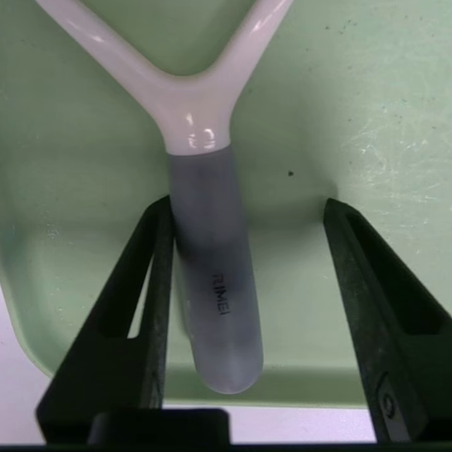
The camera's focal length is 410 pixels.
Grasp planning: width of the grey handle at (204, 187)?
0.022 m
